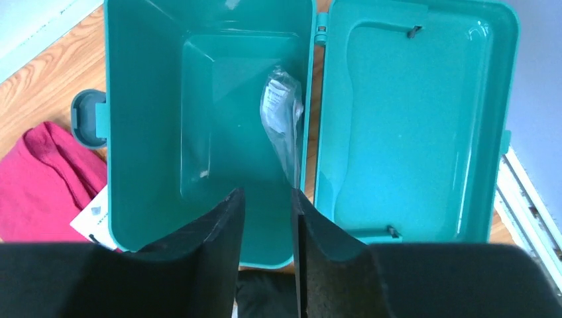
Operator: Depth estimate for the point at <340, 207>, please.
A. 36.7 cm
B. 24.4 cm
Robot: B
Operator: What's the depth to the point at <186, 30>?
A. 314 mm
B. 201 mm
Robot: A
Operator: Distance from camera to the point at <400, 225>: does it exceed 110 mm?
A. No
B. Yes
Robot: B
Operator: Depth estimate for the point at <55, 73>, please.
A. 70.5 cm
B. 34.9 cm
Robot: B
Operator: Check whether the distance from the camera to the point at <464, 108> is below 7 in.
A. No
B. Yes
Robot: A
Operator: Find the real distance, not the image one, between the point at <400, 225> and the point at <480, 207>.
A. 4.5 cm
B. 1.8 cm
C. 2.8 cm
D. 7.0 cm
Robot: D
